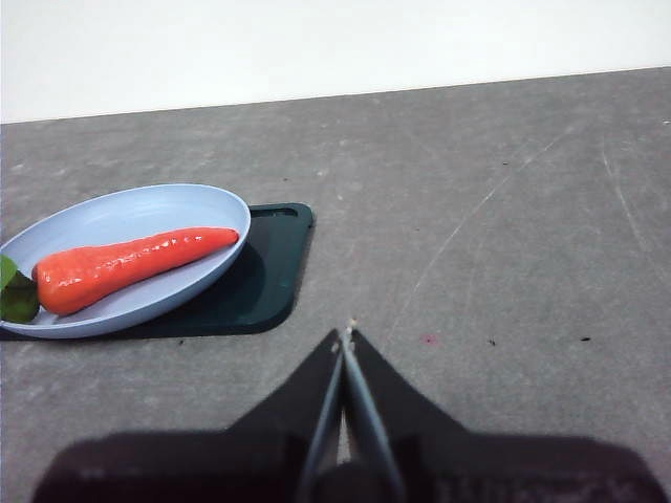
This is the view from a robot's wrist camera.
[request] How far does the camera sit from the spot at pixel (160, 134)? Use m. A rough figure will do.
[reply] 0.67
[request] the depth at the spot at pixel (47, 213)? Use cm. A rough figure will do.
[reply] 49
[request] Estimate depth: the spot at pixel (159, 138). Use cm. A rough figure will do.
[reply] 65
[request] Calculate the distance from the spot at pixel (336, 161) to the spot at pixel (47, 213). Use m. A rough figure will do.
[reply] 0.31
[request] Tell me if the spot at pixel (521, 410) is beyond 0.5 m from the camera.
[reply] No.
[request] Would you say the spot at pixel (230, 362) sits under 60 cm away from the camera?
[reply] Yes.
